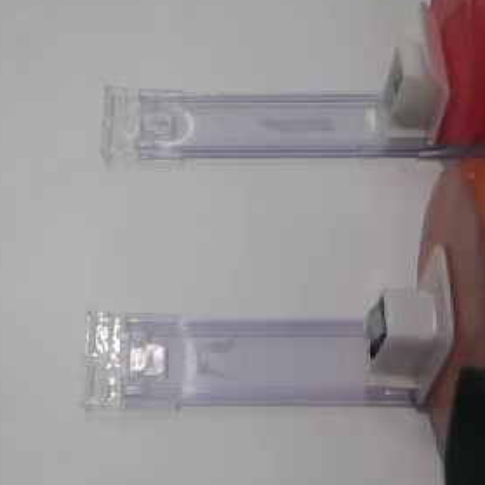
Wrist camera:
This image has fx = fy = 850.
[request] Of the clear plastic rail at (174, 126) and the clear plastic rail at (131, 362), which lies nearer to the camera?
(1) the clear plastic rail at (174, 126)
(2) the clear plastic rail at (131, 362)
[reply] 2
